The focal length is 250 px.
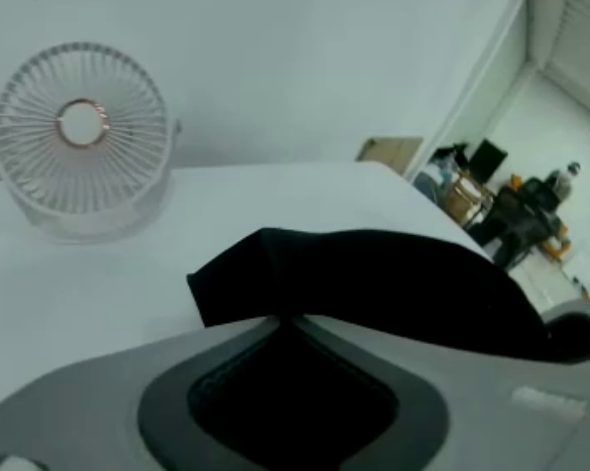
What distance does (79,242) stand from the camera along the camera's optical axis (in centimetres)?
21.4

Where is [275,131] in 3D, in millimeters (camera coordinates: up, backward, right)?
(232, -533, -43)

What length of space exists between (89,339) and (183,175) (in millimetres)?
239

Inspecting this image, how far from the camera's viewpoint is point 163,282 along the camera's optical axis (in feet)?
0.759

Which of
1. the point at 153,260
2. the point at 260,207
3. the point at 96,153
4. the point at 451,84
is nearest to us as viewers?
the point at 96,153

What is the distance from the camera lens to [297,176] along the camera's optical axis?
43.8cm

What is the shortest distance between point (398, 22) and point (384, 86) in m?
0.198

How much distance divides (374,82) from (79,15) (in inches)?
27.13

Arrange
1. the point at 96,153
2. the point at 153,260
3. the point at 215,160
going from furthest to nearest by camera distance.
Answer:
the point at 215,160 > the point at 153,260 > the point at 96,153

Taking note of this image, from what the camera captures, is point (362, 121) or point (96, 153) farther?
point (362, 121)

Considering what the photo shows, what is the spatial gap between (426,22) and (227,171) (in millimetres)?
752

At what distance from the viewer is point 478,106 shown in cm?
237.4

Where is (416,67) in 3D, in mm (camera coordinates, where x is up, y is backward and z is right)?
(553, -697, 422)

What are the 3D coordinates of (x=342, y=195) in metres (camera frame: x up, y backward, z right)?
(0.071, -0.449, 0.087)

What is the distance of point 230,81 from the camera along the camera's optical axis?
1.225ft

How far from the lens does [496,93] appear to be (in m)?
2.577

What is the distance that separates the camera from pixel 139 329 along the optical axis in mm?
196

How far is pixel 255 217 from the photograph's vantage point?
33.4 centimetres

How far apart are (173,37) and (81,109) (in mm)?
211

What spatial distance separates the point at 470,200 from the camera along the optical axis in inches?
81.34

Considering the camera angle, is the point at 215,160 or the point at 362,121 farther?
the point at 362,121

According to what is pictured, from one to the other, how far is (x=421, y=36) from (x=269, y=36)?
1.856 ft

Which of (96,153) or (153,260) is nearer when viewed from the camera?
(96,153)
